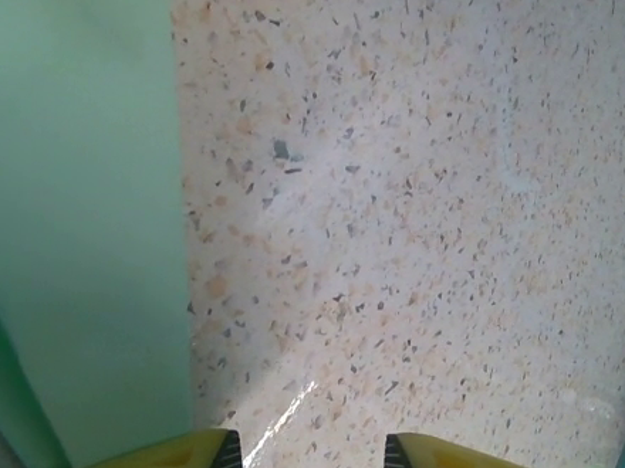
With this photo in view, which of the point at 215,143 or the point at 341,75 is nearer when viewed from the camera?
the point at 215,143

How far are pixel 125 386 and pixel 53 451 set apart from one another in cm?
1.3

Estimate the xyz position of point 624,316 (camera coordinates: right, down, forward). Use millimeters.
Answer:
(166, 44, 294)

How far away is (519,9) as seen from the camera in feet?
0.542

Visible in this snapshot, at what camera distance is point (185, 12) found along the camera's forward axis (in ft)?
0.276

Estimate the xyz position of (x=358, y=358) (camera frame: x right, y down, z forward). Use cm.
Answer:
(1.0, 2.8, 12.5)

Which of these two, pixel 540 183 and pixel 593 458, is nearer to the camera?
pixel 540 183

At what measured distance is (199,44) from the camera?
0.284ft

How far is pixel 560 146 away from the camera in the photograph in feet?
0.659

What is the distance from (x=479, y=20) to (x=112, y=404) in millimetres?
130

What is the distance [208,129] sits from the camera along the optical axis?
8.9cm

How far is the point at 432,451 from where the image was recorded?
0.258 ft

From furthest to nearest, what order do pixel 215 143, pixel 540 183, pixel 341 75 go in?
pixel 540 183, pixel 341 75, pixel 215 143

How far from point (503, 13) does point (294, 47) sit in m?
0.085

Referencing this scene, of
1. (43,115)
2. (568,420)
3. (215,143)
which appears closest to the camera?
(43,115)

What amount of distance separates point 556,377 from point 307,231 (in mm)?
166

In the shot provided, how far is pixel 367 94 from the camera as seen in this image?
0.118 metres

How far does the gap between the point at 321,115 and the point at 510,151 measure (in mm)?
86

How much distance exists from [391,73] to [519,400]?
135 millimetres

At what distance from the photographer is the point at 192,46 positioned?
0.085m

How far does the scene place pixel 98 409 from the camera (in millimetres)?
80

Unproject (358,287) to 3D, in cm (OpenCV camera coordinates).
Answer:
(1.0, 1.2, 12.2)

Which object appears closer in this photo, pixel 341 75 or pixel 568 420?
pixel 341 75
